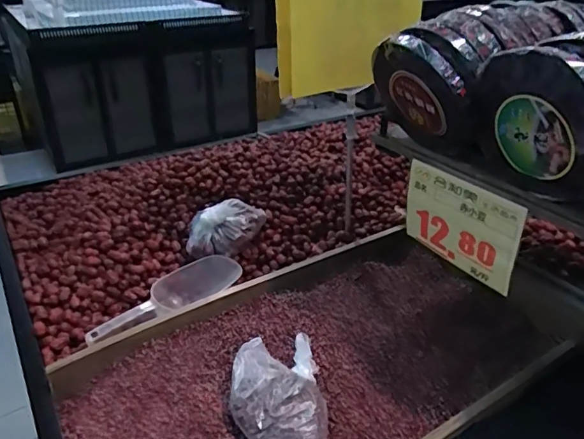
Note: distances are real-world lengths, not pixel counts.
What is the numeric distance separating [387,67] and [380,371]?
0.474 m

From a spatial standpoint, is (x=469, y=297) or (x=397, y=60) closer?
(x=397, y=60)

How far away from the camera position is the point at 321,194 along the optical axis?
115.2 cm

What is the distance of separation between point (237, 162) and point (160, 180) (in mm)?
189

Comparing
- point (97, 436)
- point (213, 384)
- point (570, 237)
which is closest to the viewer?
point (97, 436)

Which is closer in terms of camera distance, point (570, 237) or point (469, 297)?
point (469, 297)

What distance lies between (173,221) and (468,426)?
2.354 feet

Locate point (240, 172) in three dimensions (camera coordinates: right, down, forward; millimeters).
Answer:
(-124, -113, 1200)

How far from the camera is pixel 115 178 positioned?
1.341 m

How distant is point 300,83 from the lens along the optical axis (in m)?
0.872

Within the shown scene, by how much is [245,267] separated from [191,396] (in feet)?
1.081

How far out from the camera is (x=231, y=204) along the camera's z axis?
101.3 cm

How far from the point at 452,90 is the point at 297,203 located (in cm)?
53.5

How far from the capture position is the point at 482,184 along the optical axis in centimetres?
72.6

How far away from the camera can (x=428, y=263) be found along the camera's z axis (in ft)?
3.437

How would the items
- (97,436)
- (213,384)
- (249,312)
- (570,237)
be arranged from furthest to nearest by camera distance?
(570,237)
(249,312)
(213,384)
(97,436)

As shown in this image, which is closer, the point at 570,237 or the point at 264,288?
the point at 264,288

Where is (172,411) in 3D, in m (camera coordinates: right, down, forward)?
(-0.171, 0.276, 0.713)

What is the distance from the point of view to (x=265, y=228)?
1081 mm

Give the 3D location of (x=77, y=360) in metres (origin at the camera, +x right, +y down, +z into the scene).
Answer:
(-0.329, 0.217, 0.763)

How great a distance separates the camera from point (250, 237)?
102.4 centimetres

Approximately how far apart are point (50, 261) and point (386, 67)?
0.758 m

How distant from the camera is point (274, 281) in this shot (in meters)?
0.931
